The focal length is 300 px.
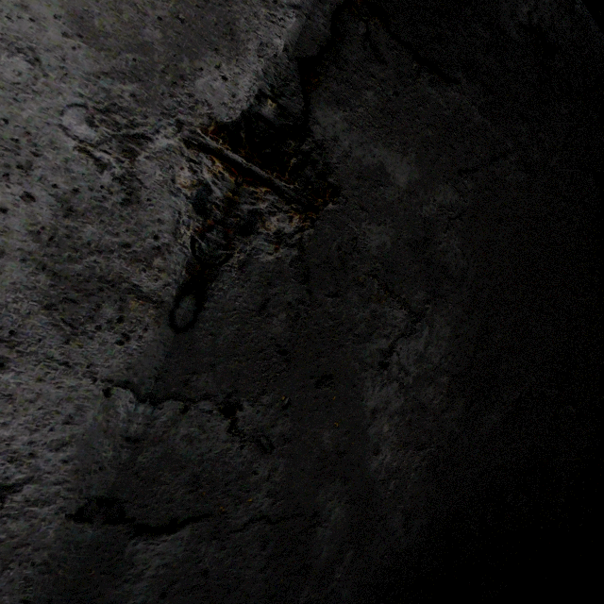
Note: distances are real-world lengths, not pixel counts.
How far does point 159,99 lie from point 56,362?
1224 mm

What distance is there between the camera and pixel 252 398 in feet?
5.18

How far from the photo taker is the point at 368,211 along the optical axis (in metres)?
1.85

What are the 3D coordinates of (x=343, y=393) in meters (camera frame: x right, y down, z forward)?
(0.25, 0.55, 1.81)

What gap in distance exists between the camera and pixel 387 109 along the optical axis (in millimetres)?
1888

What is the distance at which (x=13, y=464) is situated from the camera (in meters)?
1.19

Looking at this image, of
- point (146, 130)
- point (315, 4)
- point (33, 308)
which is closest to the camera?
point (33, 308)

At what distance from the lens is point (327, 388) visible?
1763 mm

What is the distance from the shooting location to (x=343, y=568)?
6.05ft

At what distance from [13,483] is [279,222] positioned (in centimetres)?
158

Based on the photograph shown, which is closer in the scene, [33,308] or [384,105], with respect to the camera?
[33,308]

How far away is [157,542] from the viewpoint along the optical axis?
141cm

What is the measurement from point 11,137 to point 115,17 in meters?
0.67

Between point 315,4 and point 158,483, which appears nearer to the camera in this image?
point 158,483

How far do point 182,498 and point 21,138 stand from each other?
168 cm

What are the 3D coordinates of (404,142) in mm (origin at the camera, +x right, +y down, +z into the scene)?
(662, -1027, 1951)

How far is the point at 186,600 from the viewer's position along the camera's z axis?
1.47 m

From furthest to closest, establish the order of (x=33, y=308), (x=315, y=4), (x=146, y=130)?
(x=315, y=4)
(x=146, y=130)
(x=33, y=308)

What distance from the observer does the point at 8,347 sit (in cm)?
117

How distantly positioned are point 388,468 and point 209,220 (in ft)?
6.12

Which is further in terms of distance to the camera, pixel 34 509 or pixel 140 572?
pixel 140 572

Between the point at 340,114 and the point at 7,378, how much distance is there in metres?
2.03

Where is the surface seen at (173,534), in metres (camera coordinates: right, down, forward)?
(-0.61, 1.11, 1.44)
